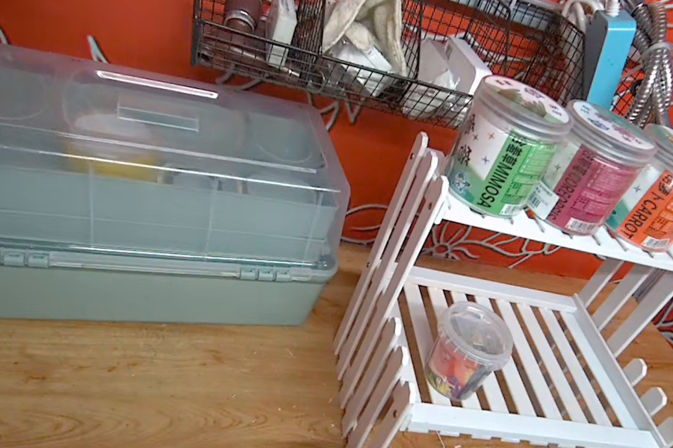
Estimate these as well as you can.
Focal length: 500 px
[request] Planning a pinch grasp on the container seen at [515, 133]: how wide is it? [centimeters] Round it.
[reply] 7 centimeters wide.
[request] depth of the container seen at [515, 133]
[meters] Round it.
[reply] The camera is 0.40 meters from the container seen at [515, 133].
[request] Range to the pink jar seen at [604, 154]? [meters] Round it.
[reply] It's about 0.42 meters away.
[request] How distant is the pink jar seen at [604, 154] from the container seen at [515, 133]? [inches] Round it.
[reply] I get 3 inches.
